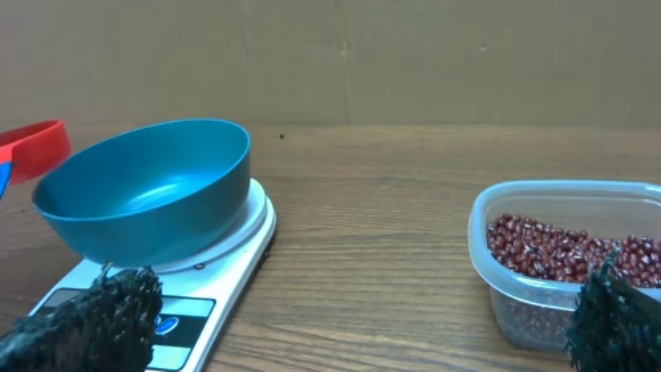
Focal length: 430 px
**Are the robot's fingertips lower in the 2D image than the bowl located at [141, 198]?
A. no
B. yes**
B. yes

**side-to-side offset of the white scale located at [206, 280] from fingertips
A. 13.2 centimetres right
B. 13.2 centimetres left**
B. 13.2 centimetres left

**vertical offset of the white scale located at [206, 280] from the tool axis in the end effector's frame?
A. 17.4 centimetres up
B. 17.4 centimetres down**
B. 17.4 centimetres down

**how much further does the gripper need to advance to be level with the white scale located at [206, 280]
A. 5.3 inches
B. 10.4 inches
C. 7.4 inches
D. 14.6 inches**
C. 7.4 inches

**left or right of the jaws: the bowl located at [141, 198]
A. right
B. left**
B. left

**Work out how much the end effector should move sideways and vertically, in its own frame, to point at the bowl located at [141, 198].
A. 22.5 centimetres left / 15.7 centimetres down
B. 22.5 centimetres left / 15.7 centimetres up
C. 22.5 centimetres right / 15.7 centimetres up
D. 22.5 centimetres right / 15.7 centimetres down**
A. 22.5 centimetres left / 15.7 centimetres down

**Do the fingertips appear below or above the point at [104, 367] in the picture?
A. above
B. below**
A. above

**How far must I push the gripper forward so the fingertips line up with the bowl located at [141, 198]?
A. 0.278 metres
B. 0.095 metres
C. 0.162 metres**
A. 0.278 metres

